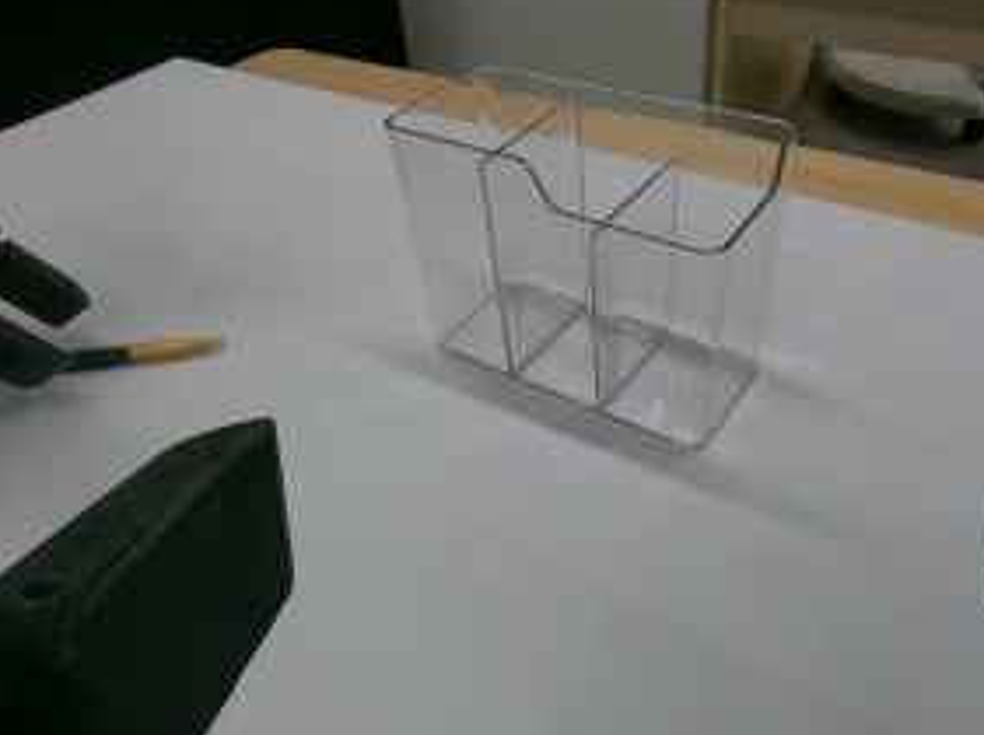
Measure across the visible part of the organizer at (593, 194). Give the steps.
Physical size ≈ 11.4 cm
Edge pixels: (544, 390), (602, 88)
Size in the image = √((602 - 544)² + (390 - 88)²) = 308 px
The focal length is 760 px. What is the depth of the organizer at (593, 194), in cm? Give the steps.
Distance = focal length · physical size / size in the image = 760 · 11.4 / 308 = 28.1 cm
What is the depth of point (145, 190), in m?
0.454
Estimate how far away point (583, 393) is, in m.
0.291
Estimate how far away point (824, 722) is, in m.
0.203
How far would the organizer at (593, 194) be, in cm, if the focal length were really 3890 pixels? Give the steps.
Distance = focal length · physical size / size in the image = 3890 · 11.4 / 308 = 144.0 cm
